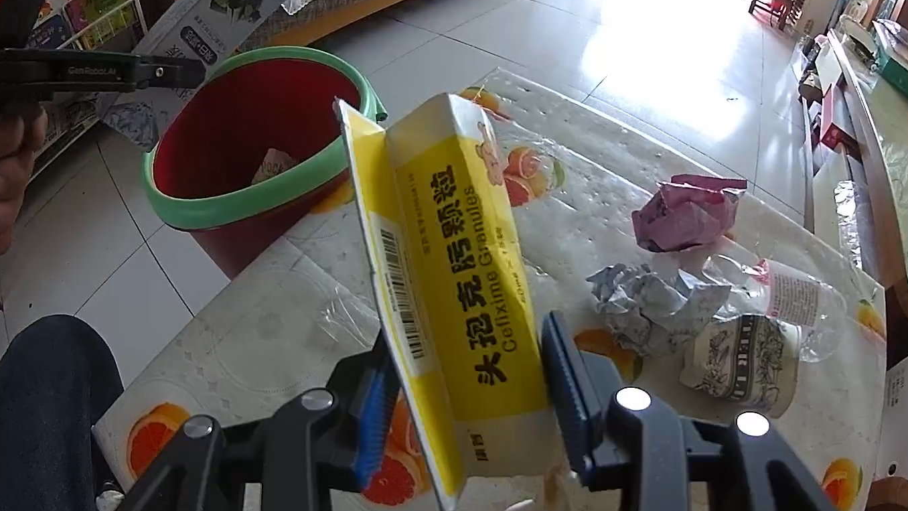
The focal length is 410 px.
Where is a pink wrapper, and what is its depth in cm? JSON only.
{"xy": [692, 210], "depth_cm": 25.6}
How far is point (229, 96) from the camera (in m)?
0.405
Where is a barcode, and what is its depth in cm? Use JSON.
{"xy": [402, 298], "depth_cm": 10.0}
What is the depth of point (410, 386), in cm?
8.9
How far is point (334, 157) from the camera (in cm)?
30.3
